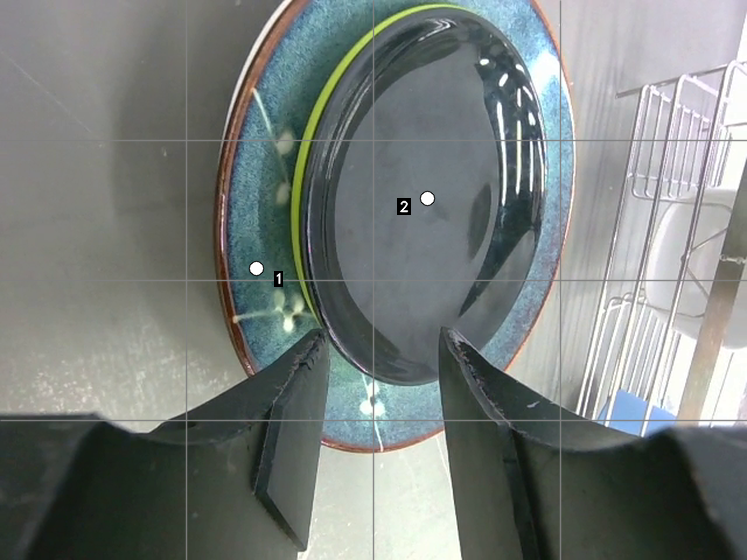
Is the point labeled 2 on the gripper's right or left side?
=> Right.
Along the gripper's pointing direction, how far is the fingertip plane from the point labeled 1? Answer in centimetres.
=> 1.6 centimetres.
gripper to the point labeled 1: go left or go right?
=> Left.
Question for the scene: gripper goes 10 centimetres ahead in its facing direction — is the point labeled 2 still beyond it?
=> No.
